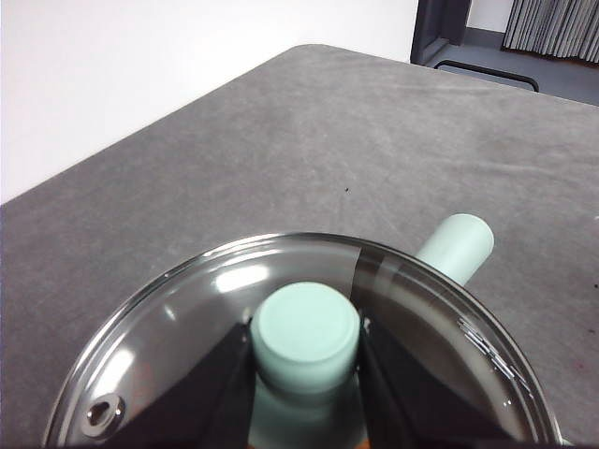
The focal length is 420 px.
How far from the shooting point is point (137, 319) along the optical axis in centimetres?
17.0

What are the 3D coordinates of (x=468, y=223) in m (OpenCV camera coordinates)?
(0.093, -0.001, 0.244)

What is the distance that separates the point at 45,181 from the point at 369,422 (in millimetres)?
486

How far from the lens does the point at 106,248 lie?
393 mm

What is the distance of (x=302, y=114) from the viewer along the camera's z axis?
59.1 centimetres

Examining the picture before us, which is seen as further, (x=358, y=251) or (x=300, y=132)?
(x=300, y=132)

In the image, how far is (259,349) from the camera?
10.9 centimetres

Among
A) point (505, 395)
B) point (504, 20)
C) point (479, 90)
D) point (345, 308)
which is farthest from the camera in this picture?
point (504, 20)

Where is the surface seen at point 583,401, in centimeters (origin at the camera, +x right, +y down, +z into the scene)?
(18.9, 12.1, 29.0)

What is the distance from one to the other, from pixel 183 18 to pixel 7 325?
0.419 meters

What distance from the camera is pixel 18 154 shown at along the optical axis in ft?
1.436

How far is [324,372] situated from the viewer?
10.5 centimetres

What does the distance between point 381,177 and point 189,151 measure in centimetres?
23.3

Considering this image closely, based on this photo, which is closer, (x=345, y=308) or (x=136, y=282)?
(x=345, y=308)

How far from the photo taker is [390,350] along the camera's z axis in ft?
0.313

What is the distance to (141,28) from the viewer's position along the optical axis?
50.6 centimetres

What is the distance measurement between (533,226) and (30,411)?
1.462 ft

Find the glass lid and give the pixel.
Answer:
[177,322]
